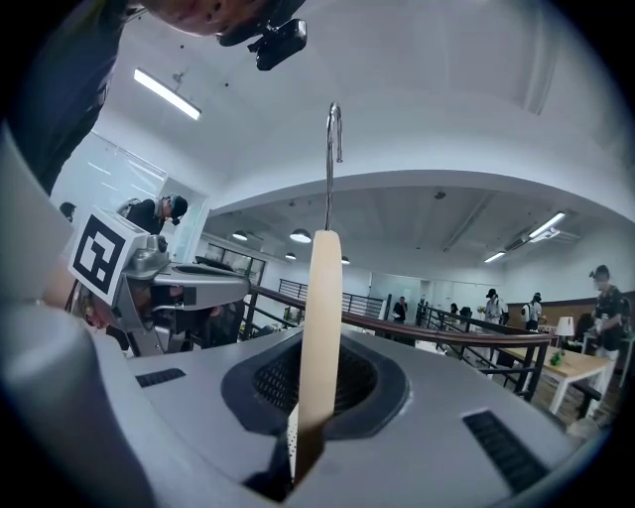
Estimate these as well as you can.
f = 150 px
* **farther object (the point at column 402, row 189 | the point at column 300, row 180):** the point at column 402, row 189
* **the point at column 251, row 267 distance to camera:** 22.4 ft
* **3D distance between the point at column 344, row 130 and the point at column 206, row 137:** 9.7 ft
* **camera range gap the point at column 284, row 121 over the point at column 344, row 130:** 1.8 ft
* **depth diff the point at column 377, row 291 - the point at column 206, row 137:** 13.5 ft
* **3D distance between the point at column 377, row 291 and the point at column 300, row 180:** 20.1 ft
